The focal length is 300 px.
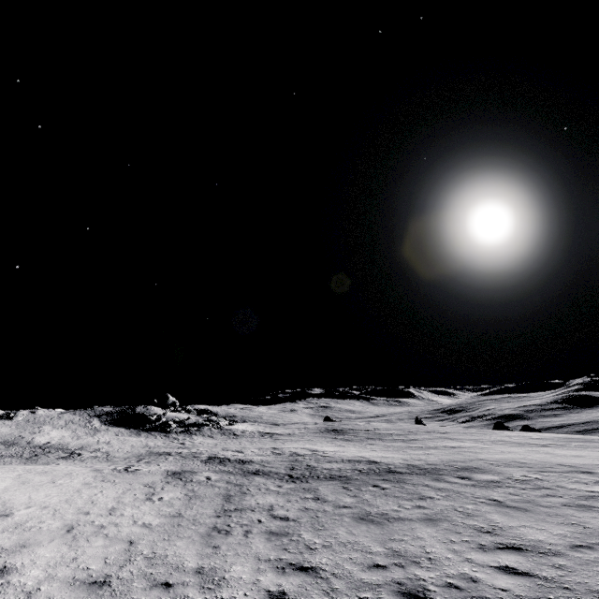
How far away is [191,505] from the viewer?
10789 mm

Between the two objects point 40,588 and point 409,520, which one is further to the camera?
point 409,520

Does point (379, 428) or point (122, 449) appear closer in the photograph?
point (122, 449)

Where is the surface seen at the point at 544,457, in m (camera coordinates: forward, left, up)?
(15.80, -12.92, -8.32)

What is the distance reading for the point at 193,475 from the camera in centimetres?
1542

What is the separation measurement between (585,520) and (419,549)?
14.5 feet

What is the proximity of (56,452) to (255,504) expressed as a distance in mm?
24589

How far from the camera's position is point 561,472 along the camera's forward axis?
12.2 metres

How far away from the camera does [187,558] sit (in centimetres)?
677

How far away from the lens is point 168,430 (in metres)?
38.6

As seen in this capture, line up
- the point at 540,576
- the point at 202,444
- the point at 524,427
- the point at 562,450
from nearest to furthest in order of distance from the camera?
the point at 540,576
the point at 562,450
the point at 202,444
the point at 524,427

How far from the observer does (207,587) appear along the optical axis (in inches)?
219

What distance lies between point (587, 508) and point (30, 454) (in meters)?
34.0

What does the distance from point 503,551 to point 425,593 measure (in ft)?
7.96

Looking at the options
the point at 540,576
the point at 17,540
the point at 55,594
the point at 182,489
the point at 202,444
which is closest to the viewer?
the point at 540,576

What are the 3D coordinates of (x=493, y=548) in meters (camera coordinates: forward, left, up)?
(6.21, -4.03, -5.17)

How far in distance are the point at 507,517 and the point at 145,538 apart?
31.6ft

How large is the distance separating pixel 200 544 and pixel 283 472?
9.38 metres

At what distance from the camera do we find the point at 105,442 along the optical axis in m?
30.8

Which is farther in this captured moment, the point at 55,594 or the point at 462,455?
the point at 462,455

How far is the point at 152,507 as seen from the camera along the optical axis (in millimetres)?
10469

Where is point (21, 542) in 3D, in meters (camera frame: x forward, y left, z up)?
(7.35, 6.81, -5.96)

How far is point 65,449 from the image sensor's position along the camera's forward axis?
26625 millimetres
